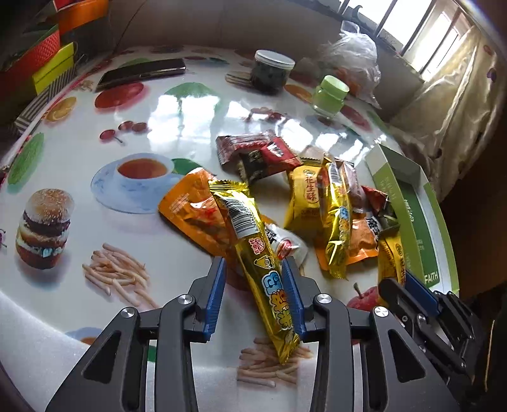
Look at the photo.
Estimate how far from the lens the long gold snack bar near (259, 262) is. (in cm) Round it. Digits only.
12
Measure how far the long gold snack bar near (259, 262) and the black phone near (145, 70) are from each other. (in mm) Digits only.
353
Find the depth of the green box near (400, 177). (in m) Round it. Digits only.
0.27
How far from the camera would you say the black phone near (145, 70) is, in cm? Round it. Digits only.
23
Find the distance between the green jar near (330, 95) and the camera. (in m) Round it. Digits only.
0.26
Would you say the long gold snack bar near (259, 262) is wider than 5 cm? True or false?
false
